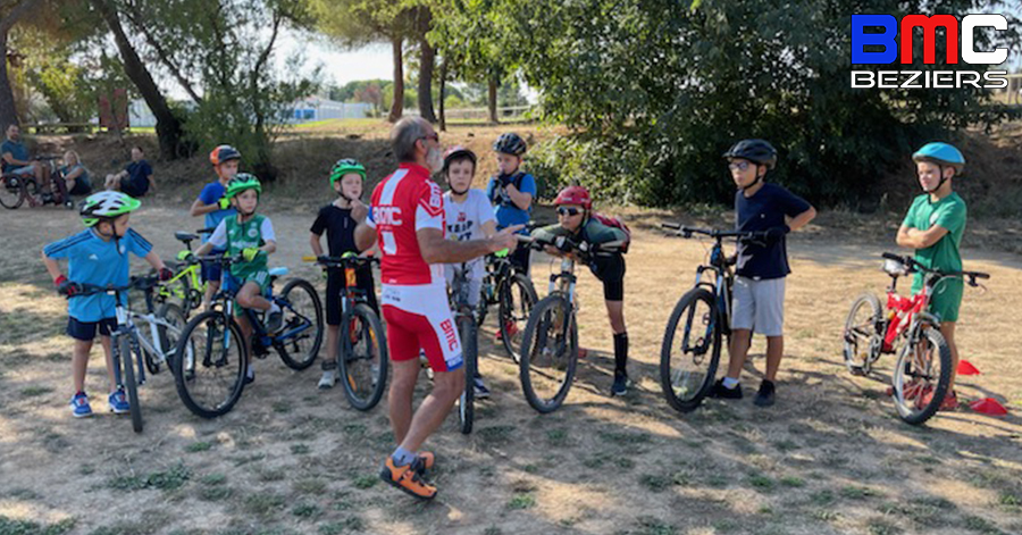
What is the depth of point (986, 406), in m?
6.035
